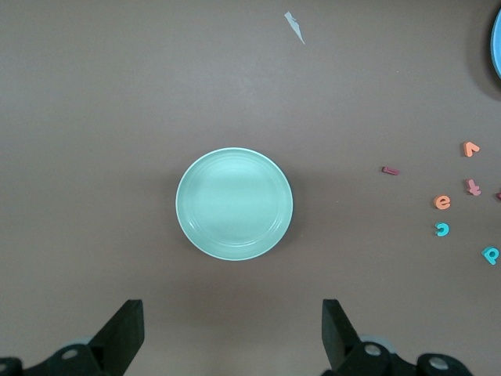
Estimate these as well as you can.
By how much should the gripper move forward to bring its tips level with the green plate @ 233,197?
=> About 36.5 centimeters along the axis.
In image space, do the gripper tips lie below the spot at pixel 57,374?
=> No.
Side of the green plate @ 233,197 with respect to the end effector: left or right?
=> Left!
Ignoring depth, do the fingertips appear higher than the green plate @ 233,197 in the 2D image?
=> No.
